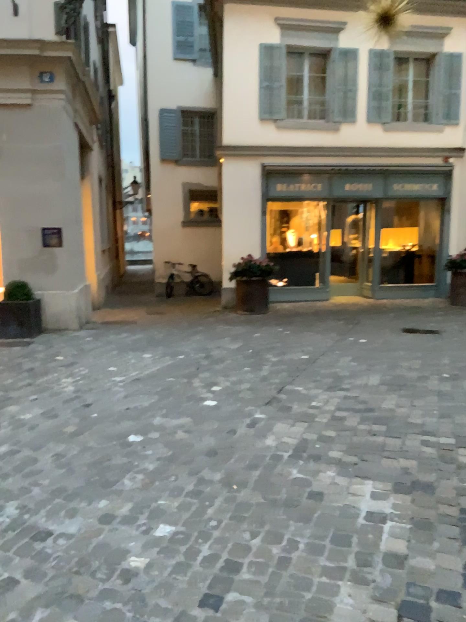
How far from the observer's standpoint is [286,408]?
400 centimetres

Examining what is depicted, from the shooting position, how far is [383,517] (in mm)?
2457

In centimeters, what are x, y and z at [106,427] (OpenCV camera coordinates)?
(-88, 86, 362)

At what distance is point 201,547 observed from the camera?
2.27 metres

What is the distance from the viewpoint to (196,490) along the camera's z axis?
108 inches

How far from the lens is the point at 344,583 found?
2.03m

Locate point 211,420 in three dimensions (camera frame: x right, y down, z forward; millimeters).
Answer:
(-151, 839, 3752)

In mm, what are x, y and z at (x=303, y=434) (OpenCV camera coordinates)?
(477, 873, 3467)

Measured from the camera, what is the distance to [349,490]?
8.88 feet

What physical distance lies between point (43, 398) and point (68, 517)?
1.94m

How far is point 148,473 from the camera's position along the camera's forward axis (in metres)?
2.94

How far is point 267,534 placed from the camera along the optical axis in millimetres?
2340

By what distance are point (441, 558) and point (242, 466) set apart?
1185mm

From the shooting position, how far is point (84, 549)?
227 cm

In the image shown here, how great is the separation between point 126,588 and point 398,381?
324 centimetres

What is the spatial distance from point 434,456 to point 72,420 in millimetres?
2462
